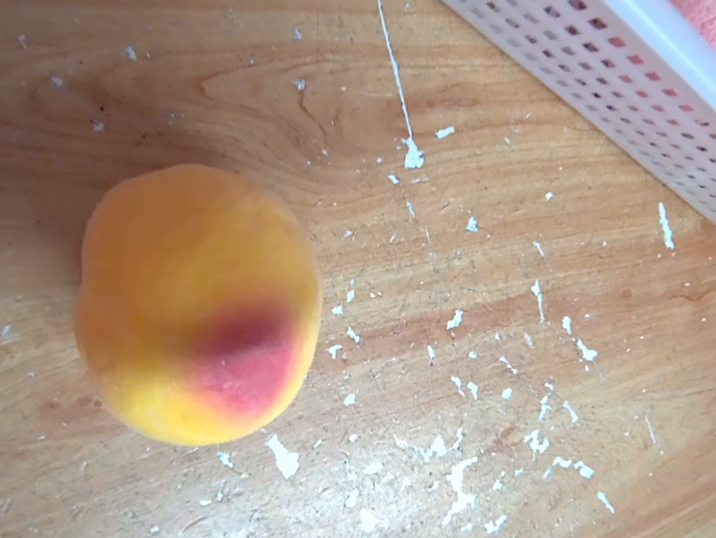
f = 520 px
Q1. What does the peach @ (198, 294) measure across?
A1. I'd put it at 2.7 in.

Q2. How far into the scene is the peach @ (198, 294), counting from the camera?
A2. Somewhere near 5.2 in.

